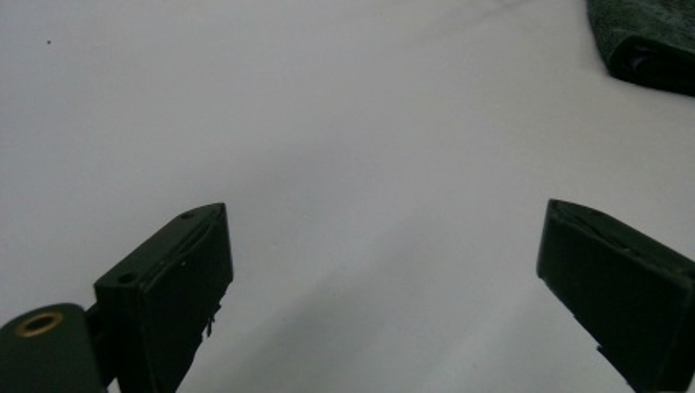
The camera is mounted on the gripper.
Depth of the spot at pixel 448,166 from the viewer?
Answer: 19.2 centimeters.
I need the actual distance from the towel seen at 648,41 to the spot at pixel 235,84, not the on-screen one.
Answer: 28.0 centimeters.
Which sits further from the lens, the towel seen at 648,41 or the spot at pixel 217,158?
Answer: The towel seen at 648,41.
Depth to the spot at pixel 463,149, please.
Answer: 20.1 centimeters.
